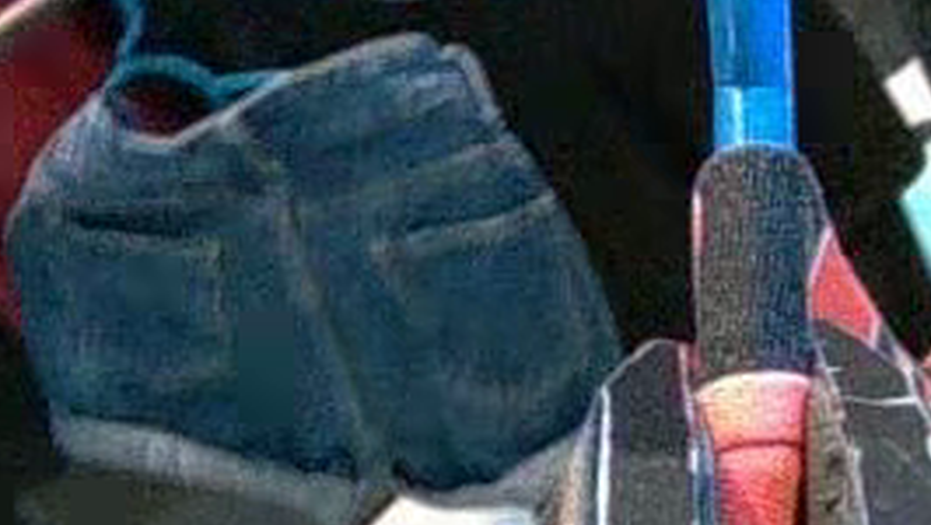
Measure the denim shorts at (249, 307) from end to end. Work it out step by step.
True size ≈ 34.6 cm
Edge pixels: (29, 351), (582, 243)
Apparent size = √((582 − 29)² + (351 − 243)²) = 563 px
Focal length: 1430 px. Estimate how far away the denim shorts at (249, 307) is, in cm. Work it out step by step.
Depth = focal length × true size / apparent size = 1430 × 34.6 / 563 = 87.9 cm
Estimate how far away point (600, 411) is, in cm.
8.9
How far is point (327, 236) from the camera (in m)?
0.829
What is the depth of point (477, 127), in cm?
80.2
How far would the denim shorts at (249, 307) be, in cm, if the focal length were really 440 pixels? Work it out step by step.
Depth = focal length × true size / apparent size = 440 × 34.6 / 563 = 27.0 cm
